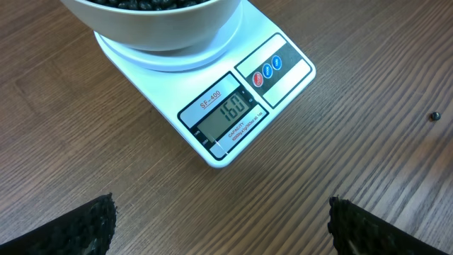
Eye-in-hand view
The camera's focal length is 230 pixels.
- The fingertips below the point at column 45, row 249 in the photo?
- No.
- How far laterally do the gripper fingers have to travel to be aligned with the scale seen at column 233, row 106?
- Should be 6 mm to the right.
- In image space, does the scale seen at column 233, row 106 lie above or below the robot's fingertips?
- The scale seen at column 233, row 106 appears above the robot's fingertips in the shot.
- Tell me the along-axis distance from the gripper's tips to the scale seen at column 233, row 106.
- I'd say 129 mm.
